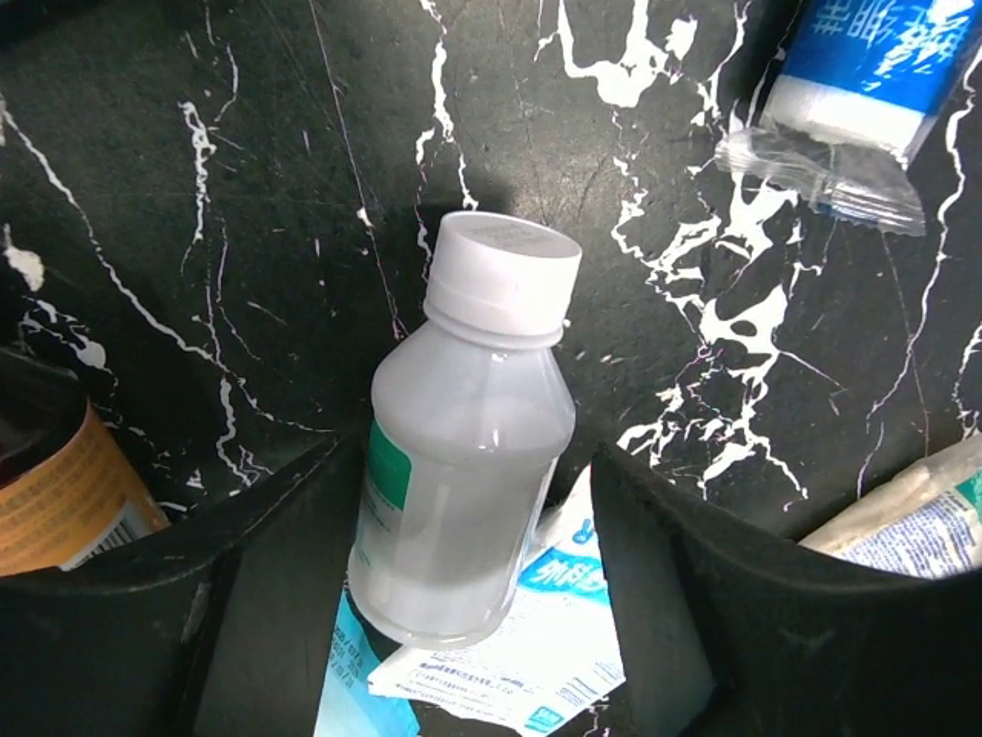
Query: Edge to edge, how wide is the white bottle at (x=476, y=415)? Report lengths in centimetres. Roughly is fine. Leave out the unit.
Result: 4
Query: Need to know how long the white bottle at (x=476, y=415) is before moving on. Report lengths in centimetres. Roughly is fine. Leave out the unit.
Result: 10
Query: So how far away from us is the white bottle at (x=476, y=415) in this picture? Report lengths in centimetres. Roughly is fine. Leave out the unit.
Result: 12
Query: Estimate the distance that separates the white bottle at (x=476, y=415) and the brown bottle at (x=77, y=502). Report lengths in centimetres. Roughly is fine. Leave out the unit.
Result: 8
